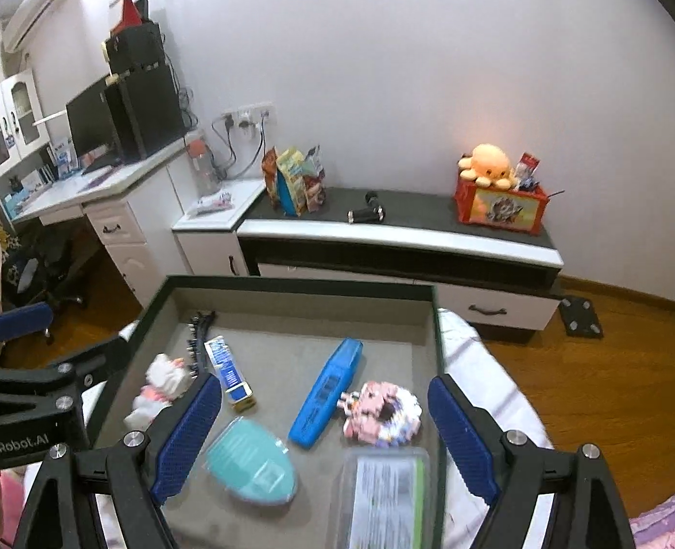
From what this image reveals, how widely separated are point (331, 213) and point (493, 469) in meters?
1.046

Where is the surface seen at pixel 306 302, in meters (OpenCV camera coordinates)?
(-0.029, 0.027, 0.284)

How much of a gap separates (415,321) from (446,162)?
100.3 cm

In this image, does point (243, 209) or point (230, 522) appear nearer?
point (230, 522)

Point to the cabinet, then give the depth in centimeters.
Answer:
(402,243), 92.0 centimeters

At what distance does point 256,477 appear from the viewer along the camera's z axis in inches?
6.22

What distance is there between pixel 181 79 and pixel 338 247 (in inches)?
40.99

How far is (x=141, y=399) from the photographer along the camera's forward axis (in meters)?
0.184

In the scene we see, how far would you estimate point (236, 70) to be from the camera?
95.2 centimetres

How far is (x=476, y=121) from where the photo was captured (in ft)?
3.045

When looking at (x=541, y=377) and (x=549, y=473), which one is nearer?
(x=549, y=473)

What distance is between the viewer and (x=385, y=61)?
0.858 metres

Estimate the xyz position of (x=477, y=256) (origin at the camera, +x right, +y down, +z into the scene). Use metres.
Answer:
(0.449, -0.064, 0.884)

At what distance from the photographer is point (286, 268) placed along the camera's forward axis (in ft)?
3.577

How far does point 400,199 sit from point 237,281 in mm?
956

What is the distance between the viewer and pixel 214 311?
307mm

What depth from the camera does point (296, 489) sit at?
0.580 feet

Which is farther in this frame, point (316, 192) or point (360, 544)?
point (316, 192)
